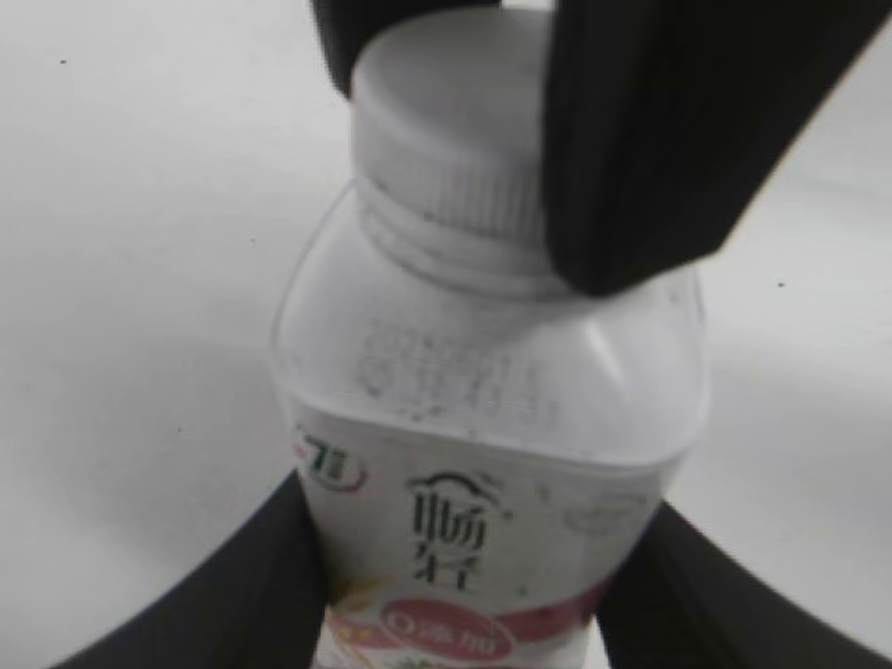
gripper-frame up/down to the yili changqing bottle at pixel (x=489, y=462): Up 1.2 in
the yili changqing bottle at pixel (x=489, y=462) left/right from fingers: Right 0.1 in
